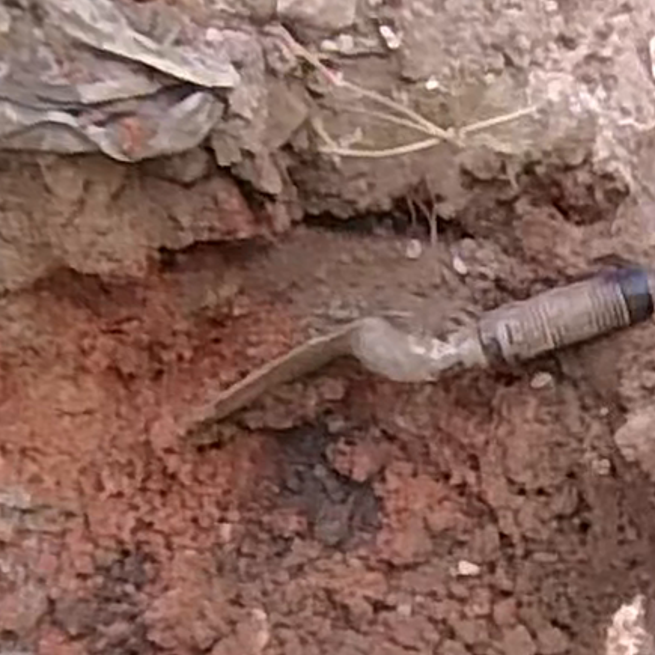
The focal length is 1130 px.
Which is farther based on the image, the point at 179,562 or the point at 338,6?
the point at 179,562

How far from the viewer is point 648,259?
1.920ft

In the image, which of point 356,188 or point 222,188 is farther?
point 356,188

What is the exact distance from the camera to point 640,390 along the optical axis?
562mm

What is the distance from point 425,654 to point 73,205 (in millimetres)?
292

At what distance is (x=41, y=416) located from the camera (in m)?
0.60

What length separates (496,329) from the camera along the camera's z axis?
569mm

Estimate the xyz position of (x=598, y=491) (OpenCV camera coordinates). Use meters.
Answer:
(0.142, 0.086, 0.584)

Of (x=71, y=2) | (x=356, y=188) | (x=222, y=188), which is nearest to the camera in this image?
(x=71, y=2)

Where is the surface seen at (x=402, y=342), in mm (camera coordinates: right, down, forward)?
(39, 8, 580)

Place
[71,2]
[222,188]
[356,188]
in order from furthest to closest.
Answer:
[356,188]
[222,188]
[71,2]

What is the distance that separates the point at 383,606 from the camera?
59.6 centimetres

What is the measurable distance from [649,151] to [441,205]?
0.354 feet

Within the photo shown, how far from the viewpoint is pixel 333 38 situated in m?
0.53

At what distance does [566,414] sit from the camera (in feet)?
1.94

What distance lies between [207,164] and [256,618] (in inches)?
9.22

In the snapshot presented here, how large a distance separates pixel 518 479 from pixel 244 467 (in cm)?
15.6

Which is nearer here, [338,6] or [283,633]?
[338,6]

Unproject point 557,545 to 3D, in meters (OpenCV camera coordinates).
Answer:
(0.123, 0.117, 0.595)

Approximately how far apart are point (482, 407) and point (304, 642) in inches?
6.43

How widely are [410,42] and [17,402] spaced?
269mm

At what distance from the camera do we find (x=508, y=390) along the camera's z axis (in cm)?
61.5

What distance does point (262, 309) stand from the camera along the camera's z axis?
2.044 feet
